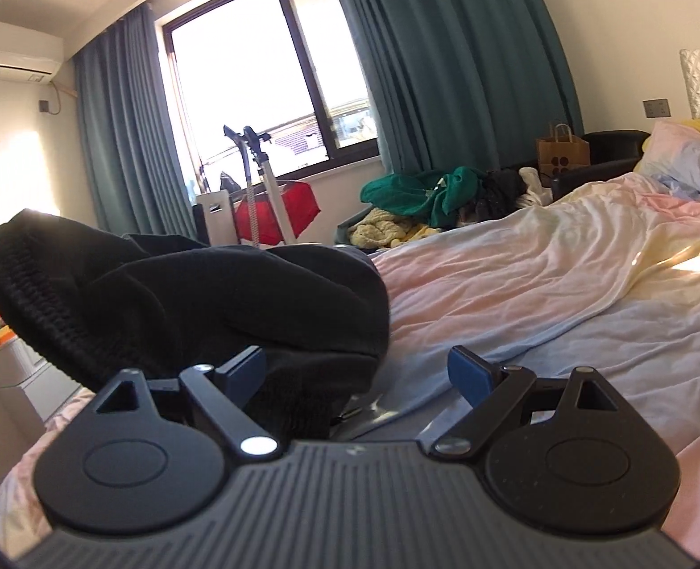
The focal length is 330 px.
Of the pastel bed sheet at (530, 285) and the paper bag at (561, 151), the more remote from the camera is the paper bag.
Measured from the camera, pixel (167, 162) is 1.66 m away.
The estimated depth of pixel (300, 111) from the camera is 1.81 m.
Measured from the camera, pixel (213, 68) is 1.72 m away.
